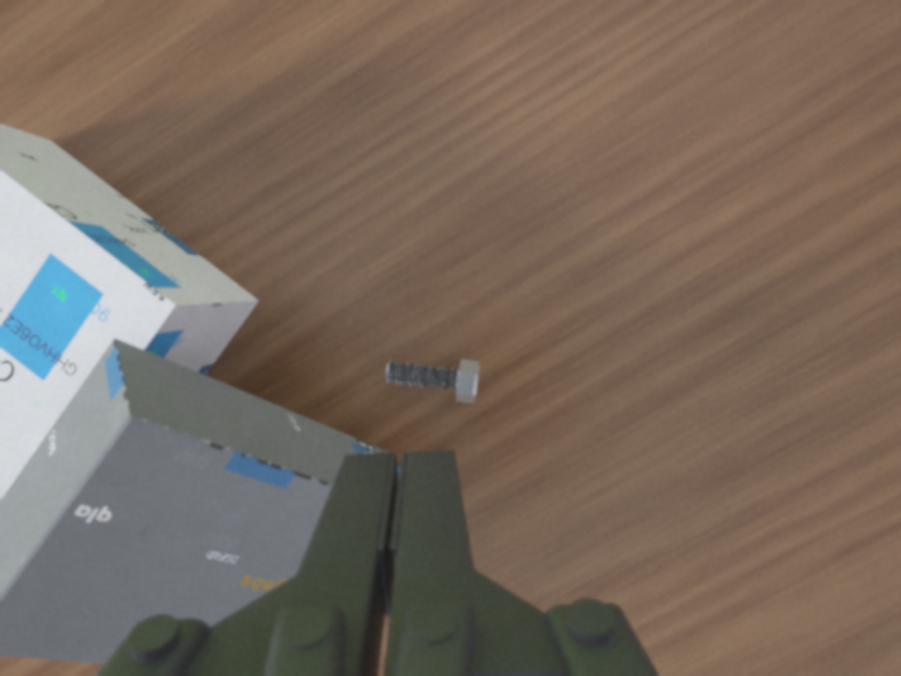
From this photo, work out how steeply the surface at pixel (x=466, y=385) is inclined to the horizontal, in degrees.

1

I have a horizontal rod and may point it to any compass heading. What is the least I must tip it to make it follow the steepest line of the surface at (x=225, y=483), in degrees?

42

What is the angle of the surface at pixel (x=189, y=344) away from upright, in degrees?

0

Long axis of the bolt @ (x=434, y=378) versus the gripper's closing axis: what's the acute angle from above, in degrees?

9

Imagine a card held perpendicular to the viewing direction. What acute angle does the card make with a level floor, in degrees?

6

